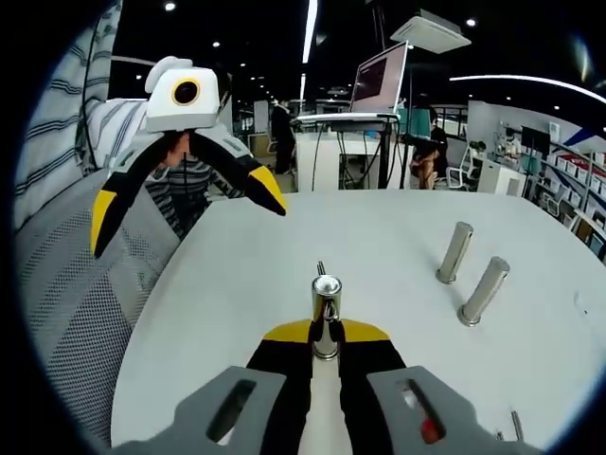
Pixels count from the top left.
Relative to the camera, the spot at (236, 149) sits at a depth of 6.8 in.
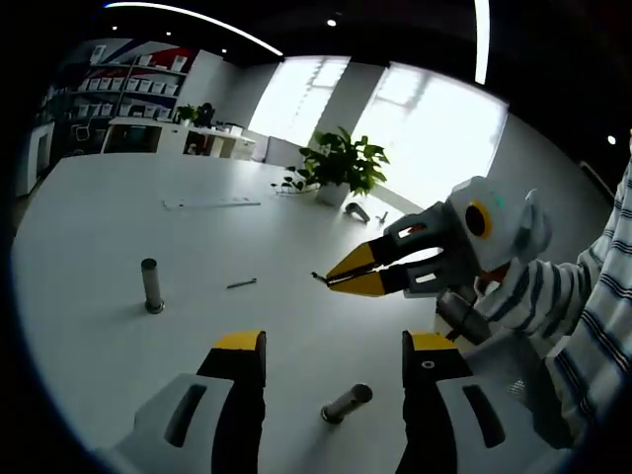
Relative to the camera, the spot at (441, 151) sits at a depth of 81.7 in.
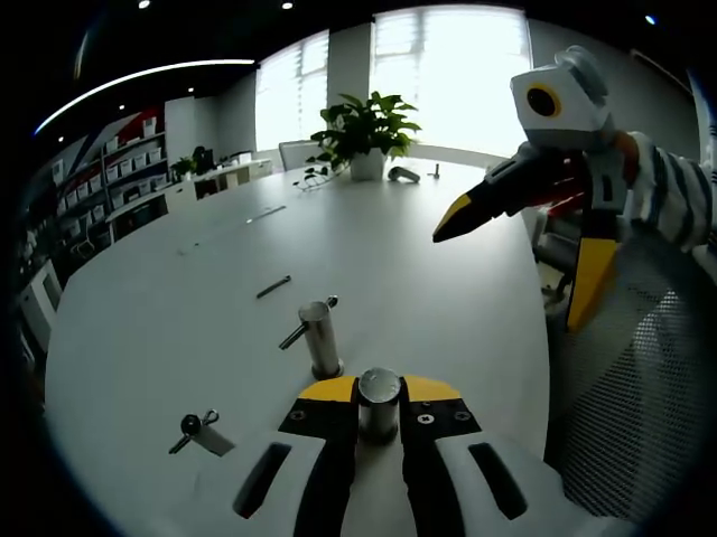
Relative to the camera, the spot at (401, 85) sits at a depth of 77.1 in.
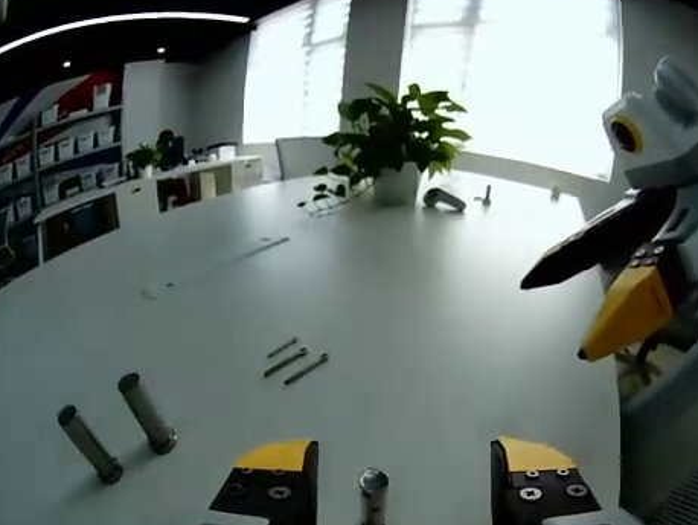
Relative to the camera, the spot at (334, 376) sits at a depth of 10.9 in.
